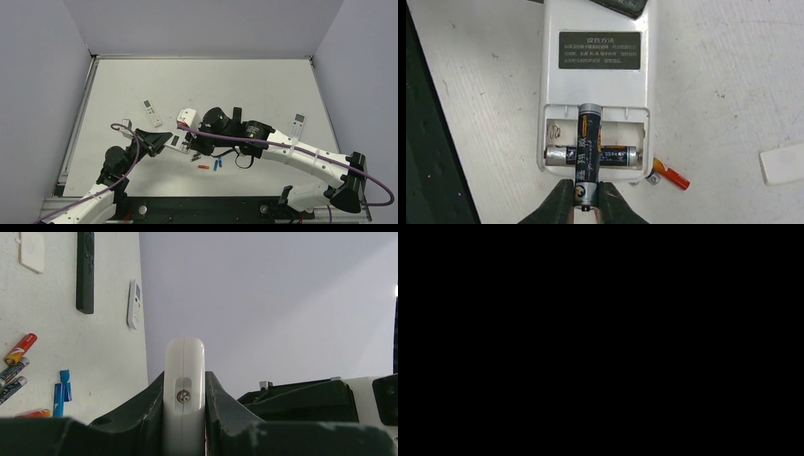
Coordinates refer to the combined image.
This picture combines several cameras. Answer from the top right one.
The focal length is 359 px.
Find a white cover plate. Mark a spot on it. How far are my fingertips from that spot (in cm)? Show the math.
Where the fingertips would meet: pixel (584, 189), depth ≈ 14.9 cm
White cover plate: pixel (786, 163), depth ≈ 35.1 cm
Forward = object depth − fingertip depth = 35.1 − 14.9 = 20.2 cm
Right of the fingertips ≈ 19.5 cm
Down from the fingertips ≈ 0.0 cm
Total distance = √(forward² + right² + down²) = √(20.2² + 19.5² + 0.0²) = 28.1 cm
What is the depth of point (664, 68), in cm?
35.4
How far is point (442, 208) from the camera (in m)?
0.348
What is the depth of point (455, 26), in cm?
35.2
